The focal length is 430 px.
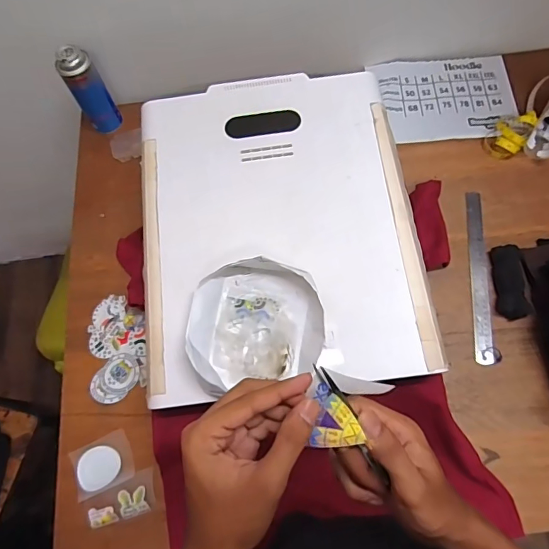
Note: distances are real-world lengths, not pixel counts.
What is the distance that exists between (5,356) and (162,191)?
1.372 meters

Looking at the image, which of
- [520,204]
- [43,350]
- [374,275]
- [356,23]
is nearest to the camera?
[374,275]

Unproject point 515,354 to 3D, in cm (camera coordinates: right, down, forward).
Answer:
(40.4, 13.5, 72.6)

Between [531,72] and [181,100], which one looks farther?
[531,72]

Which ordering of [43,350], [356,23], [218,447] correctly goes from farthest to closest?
[43,350], [356,23], [218,447]

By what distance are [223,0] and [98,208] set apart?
0.639 metres

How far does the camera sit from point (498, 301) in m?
0.751

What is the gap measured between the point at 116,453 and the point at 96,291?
0.946 ft

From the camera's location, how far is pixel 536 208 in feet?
2.667

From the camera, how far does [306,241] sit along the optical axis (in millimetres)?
638

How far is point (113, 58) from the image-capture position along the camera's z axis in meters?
1.095

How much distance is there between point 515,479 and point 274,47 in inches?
43.35

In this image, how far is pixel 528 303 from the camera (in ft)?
2.402

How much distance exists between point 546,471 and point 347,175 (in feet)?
1.810

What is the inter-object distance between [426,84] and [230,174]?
53.2 cm

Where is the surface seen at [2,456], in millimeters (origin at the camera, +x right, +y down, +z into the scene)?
(-609, 408, 969)

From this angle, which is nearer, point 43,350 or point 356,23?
point 356,23

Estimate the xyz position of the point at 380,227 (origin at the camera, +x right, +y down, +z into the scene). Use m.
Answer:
(0.156, -0.069, 0.637)

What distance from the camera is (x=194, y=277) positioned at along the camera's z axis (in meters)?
0.627

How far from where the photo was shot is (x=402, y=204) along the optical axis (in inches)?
25.41

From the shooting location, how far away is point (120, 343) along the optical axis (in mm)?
765

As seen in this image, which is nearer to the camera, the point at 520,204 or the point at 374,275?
the point at 374,275

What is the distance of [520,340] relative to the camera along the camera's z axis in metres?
0.731
